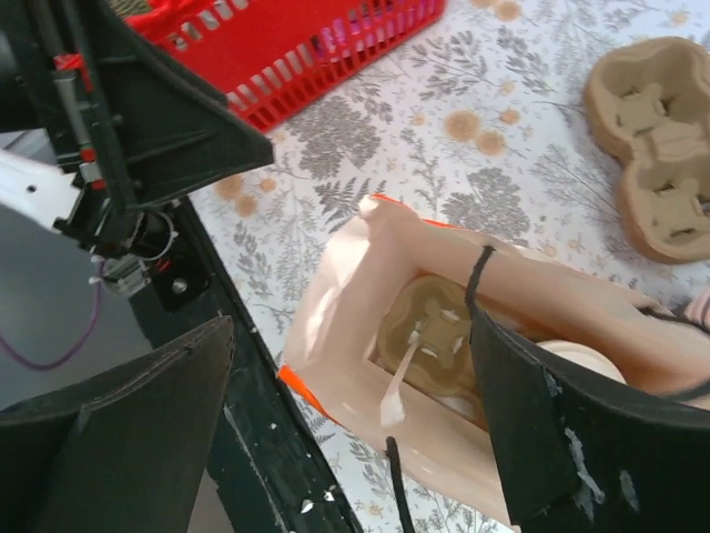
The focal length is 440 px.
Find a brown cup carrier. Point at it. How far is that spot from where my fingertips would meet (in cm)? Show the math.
Where the fingertips would meet: at (351, 327), depth: about 14.9 cm
Brown cup carrier: at (647, 94), depth: about 44.2 cm
Forward = object depth - fingertip depth = 44.2 - 14.9 = 29.3 cm
Right of the fingertips: about 30.1 cm
Down from the fingertips: about -20.0 cm
Total distance = sqrt(forward^2 + right^2 + down^2) = sqrt(29.3^2 + 30.1^2 + (-20.0)^2) = 46.5 cm
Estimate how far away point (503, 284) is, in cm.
32.0
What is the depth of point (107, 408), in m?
0.075
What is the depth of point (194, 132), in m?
0.206
